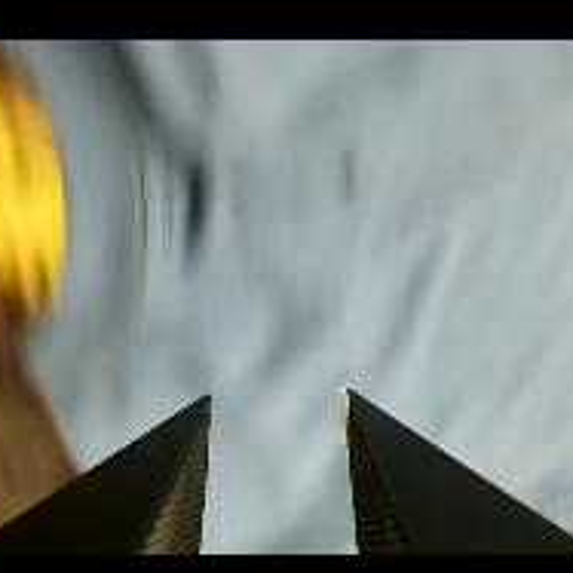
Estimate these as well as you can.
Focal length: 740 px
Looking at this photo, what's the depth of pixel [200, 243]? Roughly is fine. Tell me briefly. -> Measured from the camera, pixel [200, 243] is 0.24 m away.
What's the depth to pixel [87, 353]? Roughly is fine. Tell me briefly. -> The distance between the lens and pixel [87, 353] is 0.24 m.
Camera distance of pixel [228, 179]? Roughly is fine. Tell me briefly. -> Pixel [228, 179] appears at a camera distance of 0.23 m.
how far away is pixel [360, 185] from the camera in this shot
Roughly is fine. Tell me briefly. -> The distance from the camera to pixel [360, 185] is 0.25 m.
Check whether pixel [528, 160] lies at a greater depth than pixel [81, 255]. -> yes
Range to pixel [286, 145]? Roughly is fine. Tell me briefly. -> The distance from the camera to pixel [286, 145] is 0.23 m.
